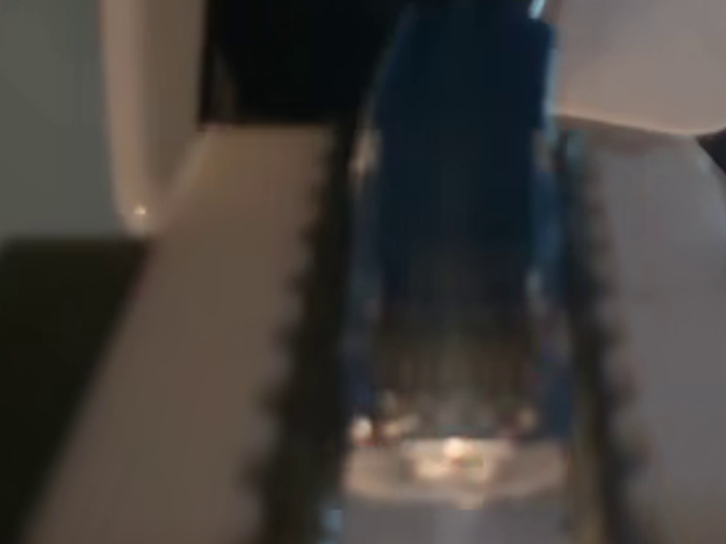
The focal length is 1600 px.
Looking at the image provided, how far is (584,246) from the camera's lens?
4.22 inches

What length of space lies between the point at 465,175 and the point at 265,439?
0.047m

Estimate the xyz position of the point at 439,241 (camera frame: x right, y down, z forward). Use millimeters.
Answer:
(5, -2, 114)

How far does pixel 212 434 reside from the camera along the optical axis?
0.087 m

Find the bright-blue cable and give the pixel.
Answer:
(444, 305)

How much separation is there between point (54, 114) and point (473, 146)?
5.892 feet

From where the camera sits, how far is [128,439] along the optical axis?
8.6cm

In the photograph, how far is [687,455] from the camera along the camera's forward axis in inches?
3.30

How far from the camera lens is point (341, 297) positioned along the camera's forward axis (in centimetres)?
10.8

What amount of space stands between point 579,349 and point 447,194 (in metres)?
0.024

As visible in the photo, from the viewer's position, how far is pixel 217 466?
0.083 m

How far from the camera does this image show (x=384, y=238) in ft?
0.382

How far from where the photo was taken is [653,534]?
3.05 inches

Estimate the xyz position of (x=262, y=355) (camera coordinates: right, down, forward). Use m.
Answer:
(-0.006, 0.005, 0.094)
